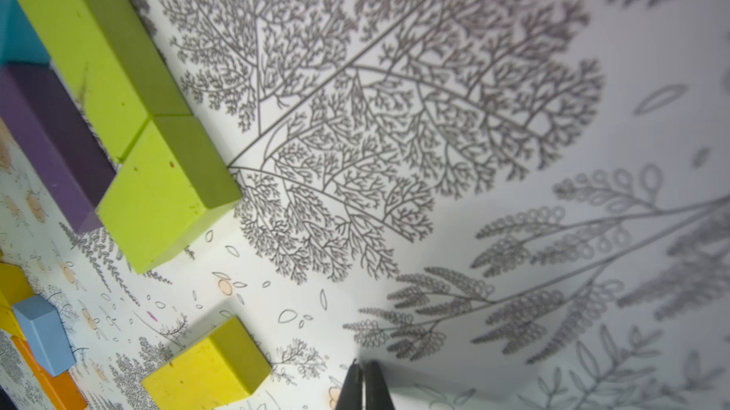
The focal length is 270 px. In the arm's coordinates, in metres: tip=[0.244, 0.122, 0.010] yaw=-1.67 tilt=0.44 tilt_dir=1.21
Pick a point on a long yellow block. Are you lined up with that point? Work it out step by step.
Long yellow block: pixel (206, 371)
Spot straight below the gripper: (365, 371)
Offset right in the image ≈ -0.068 m
Offset up in the image ≈ -0.016 m
Image right, in the arm's axes = (cos(yaw), sin(yaw)) = (cos(-1.67), sin(-1.67)) = (-0.099, -0.995)
Image up, in the arm's axes = (-sin(yaw), cos(yaw)) = (0.995, -0.099)
Move = offset right × image right + offset up × image up = -0.068 × (-0.099, -0.995) + (-0.016) × (0.995, -0.099) = (-0.009, 0.069) m
New position = tip + move = (0.244, 0.122) + (-0.009, 0.069) = (0.235, 0.191) m
Length of the move = √((-0.009)² + 0.069²) = 0.070 m
Lined up (within 0.02 m)? 0.070 ≥ 0.02, so no
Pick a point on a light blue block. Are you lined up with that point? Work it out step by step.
Light blue block: pixel (45, 336)
Spot straight below the gripper: (365, 371)
Offset right in the image ≈ -0.267 m
Offset up in the image ≈ -0.070 m (measured parallel to the ground, though from here the point appears above the landing spot)
Image right, in the arm's axes = (cos(yaw), sin(yaw)) = (cos(-1.67), sin(-1.67)) = (-0.099, -0.995)
Image up, in the arm's axes = (-sin(yaw), cos(yaw)) = (0.995, -0.099)
Move = offset right × image right + offset up × image up = -0.267 × (-0.099, -0.995) + (-0.070) × (0.995, -0.099) = (-0.043, 0.273) m
New position = tip + move = (0.244, 0.122) + (-0.043, 0.273) = (0.201, 0.395) m
Length of the move = √((-0.043)² + 0.273²) = 0.276 m
Lined up (within 0.02 m)? 0.276 ≥ 0.02, so no
